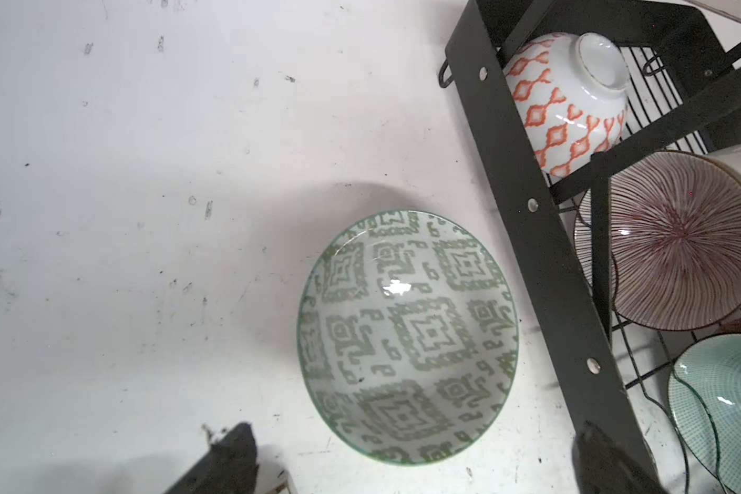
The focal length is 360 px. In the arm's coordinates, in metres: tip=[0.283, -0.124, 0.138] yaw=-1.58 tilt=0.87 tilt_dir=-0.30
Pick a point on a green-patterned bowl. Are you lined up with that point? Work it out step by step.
Green-patterned bowl: at (407, 337)
Spot straight below the gripper: (351, 412)
Error right in the picture ≈ 0.040 m
Error up in the picture ≈ 0.038 m
Picture right, in the arm's axes = (cos(yaw), sin(yaw)) = (cos(-1.58), sin(-1.58)) = (-0.009, -1.000)
Picture up, in the arm's axes = (-sin(yaw), cos(yaw)) = (1.000, -0.009)
Move = error right * picture right + error up * picture up = 0.040 * (-0.009, -1.000) + 0.038 * (1.000, -0.009) = (0.038, -0.040) m
Goal = tip + move = (0.283, -0.124) + (0.038, -0.040) = (0.321, -0.164) m
Distance to move = sqrt(0.038^2 + (-0.040)^2) = 0.055 m
Lined up (within 0.02 m)? 0.055 >= 0.02, so no
